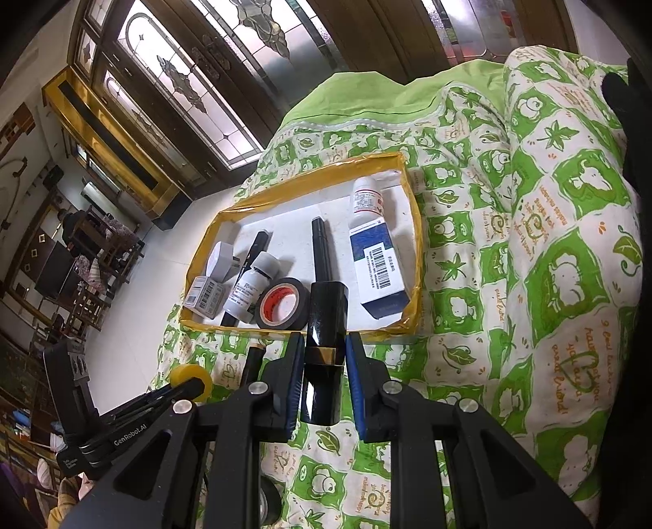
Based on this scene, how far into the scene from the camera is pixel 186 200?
97.89 inches

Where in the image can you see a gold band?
(324, 350)

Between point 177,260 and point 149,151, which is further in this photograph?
point 149,151

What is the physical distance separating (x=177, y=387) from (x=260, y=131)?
1.57 m

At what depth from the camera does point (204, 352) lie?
280mm

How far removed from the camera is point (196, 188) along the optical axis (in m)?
2.31

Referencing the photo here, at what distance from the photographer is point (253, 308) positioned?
262 millimetres

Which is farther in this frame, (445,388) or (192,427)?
(445,388)

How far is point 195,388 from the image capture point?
200 millimetres

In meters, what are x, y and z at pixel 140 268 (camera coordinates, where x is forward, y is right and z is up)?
(2.391, -2.199, 0.061)

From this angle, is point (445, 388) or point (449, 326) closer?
point (445, 388)

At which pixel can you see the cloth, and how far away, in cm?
(530,285), 9.3 cm

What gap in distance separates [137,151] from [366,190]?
118.84 inches

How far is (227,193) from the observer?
6.664ft

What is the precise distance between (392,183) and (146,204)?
10.081ft

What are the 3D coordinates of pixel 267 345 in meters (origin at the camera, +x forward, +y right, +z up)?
(0.253, -0.062, -0.076)

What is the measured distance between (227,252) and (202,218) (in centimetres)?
200.0

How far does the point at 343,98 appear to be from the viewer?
1.198ft

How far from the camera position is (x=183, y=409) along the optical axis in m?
0.06
